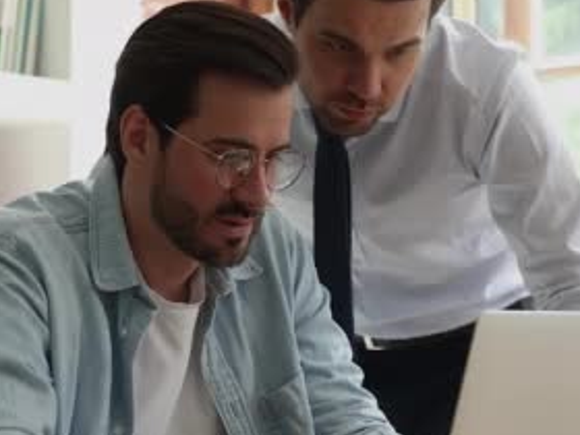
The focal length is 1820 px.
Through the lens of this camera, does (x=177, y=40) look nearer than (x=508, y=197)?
Yes

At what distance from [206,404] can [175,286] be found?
0.42 ft

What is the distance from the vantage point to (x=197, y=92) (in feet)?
6.00

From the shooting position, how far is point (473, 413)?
4.52 ft

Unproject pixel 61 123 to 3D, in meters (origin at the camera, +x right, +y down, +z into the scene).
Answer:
(-0.53, -0.22, 4.22)

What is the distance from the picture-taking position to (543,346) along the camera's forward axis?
143cm

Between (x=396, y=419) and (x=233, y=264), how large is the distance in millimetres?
864

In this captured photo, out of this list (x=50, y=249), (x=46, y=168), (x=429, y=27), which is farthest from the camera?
(x=46, y=168)

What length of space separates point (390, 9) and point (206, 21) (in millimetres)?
385

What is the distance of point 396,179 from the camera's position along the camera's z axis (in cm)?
265

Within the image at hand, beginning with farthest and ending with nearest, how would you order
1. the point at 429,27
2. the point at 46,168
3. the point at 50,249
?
the point at 46,168 → the point at 429,27 → the point at 50,249

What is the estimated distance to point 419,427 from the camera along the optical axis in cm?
261

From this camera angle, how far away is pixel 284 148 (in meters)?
1.82

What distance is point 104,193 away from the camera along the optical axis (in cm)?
184

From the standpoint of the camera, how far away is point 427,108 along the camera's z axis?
2.59 meters

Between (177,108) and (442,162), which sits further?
(442,162)

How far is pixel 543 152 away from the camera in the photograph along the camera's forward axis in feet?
8.21

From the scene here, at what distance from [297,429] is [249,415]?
0.06 metres

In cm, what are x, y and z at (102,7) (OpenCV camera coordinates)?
(-44, -50, 428)

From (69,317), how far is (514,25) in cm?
275

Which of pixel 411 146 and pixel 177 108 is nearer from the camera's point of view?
pixel 177 108

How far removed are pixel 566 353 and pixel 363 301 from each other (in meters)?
1.26

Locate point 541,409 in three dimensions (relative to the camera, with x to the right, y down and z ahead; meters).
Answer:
(0.20, 0.15, 1.45)
